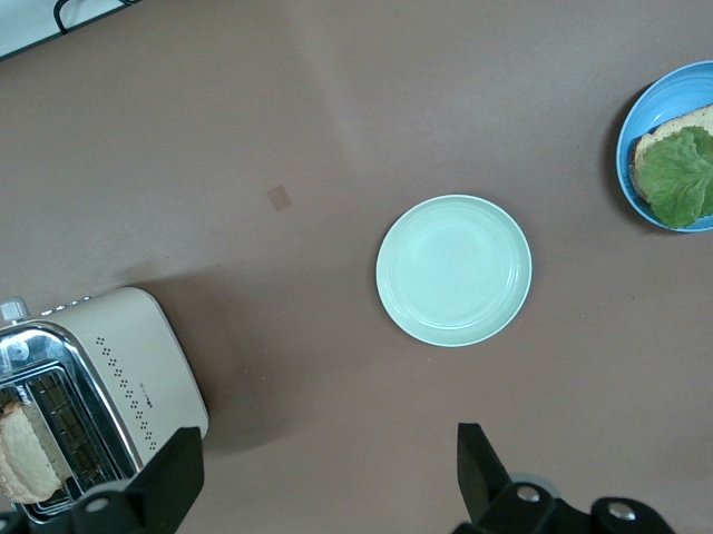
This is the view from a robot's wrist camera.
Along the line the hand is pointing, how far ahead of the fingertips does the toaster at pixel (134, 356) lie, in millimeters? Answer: 330 mm
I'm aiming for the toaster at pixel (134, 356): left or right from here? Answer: Left
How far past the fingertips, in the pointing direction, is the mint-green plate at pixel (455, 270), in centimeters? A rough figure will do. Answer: 41 cm
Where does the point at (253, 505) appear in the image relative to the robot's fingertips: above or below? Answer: Below
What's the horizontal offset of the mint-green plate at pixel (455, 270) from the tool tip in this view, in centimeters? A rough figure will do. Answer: Right 14 cm
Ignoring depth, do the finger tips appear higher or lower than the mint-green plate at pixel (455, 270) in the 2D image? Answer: Lower
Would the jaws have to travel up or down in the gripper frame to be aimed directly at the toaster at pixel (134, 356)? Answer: Down
